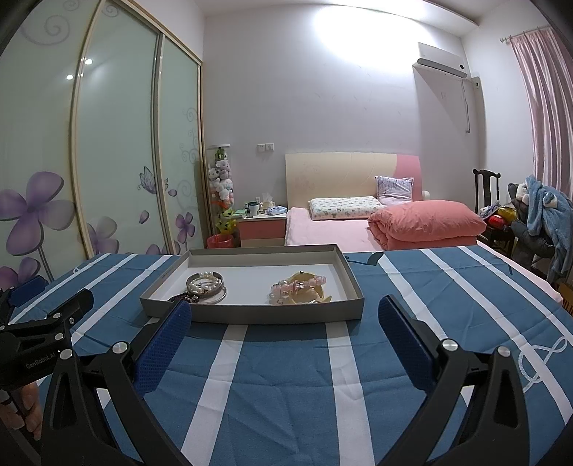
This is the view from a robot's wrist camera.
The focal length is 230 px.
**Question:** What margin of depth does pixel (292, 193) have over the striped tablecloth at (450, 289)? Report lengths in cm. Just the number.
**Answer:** 192.4

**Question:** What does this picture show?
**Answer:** A shallow tray holding a couple of small items sits on a table with a blue-and-white striped cover, with a gripper in the foreground and a bed and flower-decorated wardrobe behind.

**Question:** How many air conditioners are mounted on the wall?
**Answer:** One

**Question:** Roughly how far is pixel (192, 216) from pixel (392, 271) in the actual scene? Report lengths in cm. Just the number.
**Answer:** 194.6

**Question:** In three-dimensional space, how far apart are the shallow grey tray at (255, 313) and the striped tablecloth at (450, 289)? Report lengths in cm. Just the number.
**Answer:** 32.3

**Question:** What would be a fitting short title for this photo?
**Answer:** Tray on a striped table in a bedroom

